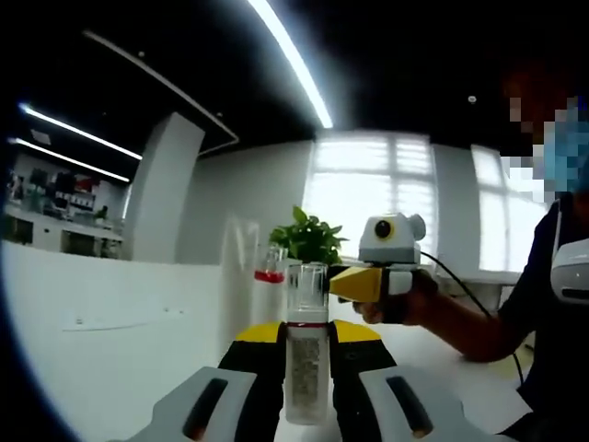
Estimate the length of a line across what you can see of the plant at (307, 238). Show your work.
Real size ~ 30.0 cm
Endpoints: (281, 226), (338, 252)
Size in the image = sqrt((338 - 281)**2 + (252 - 226)**2) = 63 px
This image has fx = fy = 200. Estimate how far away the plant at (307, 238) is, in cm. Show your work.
Depth = focal length * real size / size in the image = 200 * 30.0 / 63 = 95.2 cm
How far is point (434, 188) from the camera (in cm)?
204.4
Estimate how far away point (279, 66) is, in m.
1.577
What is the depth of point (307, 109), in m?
2.306
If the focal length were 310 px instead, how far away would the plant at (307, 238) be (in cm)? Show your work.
Depth = focal length * real size / size in the image = 310 * 30.0 / 63 = 147.6 cm
